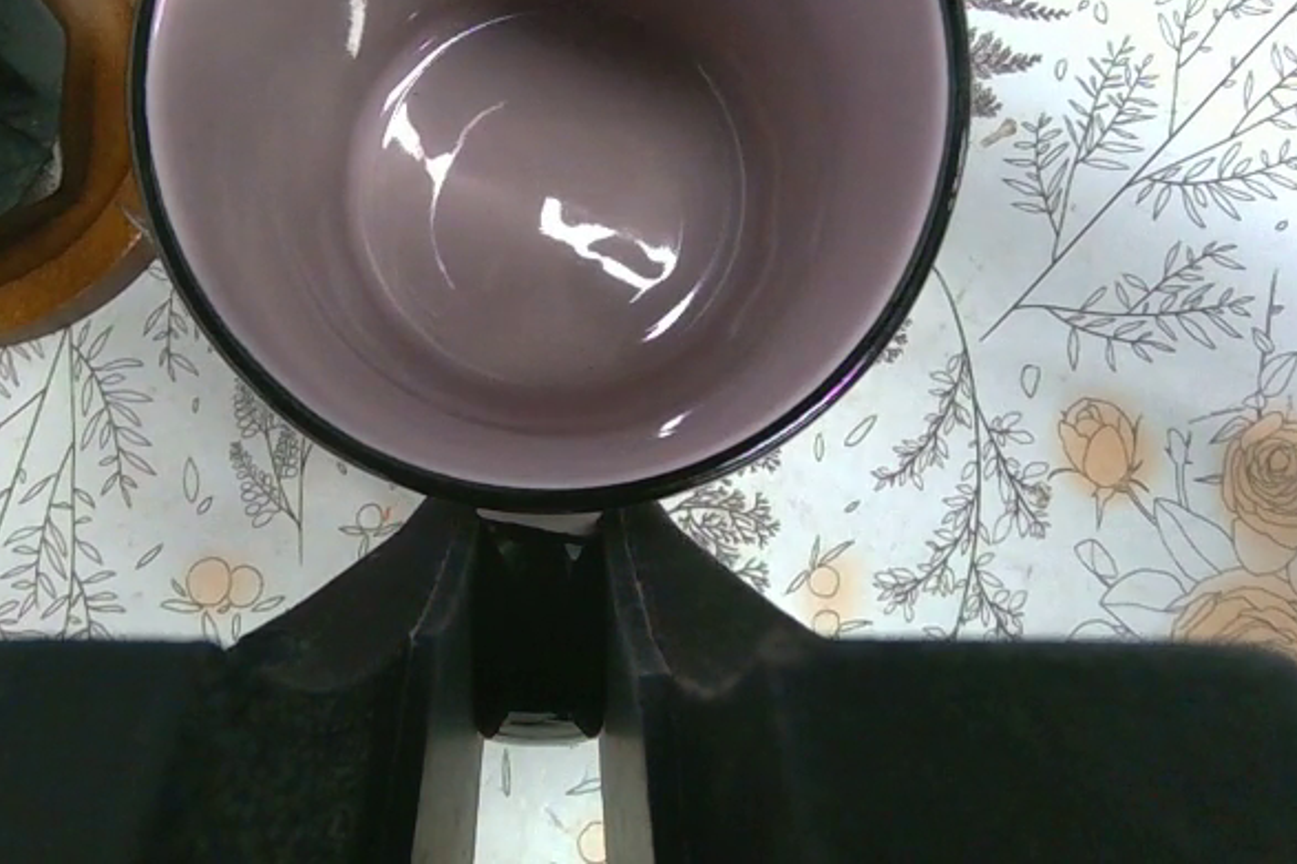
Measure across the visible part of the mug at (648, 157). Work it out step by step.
Physical size ≈ 8.6 cm
Opposite edges: (138, 157), (962, 157)
Size in pixels = 962 - 138 = 824 px
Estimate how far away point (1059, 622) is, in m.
0.199
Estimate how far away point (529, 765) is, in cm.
19.6
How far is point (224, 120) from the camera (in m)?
0.109
